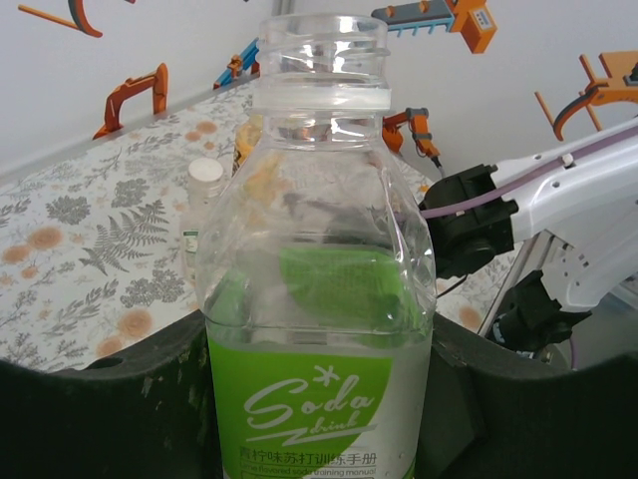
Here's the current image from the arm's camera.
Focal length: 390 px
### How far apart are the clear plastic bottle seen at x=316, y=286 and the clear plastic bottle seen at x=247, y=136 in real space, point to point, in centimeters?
47.4cm

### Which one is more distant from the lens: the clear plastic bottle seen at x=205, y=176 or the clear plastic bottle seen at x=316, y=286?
The clear plastic bottle seen at x=205, y=176

